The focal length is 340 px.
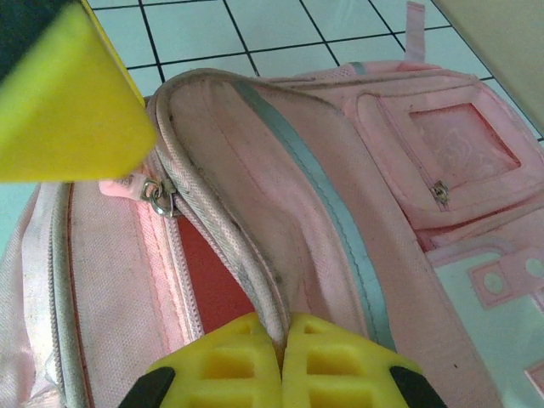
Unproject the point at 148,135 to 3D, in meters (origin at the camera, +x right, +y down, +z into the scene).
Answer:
(-0.029, -0.017, 0.078)

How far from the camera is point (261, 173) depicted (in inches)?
5.17

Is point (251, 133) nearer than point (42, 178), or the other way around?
point (42, 178)

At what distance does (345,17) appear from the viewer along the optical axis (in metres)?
0.44

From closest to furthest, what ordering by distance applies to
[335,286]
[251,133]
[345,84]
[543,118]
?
[335,286]
[251,133]
[345,84]
[543,118]

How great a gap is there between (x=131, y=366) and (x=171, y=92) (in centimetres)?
10.5

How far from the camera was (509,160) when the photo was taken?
10.58 inches

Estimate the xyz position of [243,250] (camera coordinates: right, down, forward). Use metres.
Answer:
(-0.008, 0.011, 0.090)

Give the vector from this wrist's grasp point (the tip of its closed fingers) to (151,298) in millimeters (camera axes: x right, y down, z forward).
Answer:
(-46, -1, 28)

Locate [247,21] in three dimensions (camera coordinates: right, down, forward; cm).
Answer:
(-2.9, -22.7, 40.7)

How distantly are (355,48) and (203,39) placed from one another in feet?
0.61

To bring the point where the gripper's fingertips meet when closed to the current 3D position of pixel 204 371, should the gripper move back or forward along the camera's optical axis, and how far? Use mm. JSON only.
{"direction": "back", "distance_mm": 28}

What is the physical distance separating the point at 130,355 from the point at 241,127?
0.10m

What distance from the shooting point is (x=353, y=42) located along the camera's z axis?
417mm

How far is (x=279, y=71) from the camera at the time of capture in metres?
0.38

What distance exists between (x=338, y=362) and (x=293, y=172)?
80 millimetres

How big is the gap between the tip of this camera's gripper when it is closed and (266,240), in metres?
0.03

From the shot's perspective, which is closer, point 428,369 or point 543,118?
point 428,369

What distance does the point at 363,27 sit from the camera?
1.423ft

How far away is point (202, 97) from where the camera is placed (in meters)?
0.15

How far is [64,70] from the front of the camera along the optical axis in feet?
0.17

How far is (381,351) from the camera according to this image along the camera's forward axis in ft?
0.22

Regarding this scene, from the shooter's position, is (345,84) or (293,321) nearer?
(293,321)

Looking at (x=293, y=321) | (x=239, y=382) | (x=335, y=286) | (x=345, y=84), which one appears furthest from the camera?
(x=345, y=84)

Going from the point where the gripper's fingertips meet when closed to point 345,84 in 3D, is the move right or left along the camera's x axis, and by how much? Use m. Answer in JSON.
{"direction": "right", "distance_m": 0.054}

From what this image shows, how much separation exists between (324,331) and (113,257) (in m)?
0.09

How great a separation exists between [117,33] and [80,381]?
1.237 feet
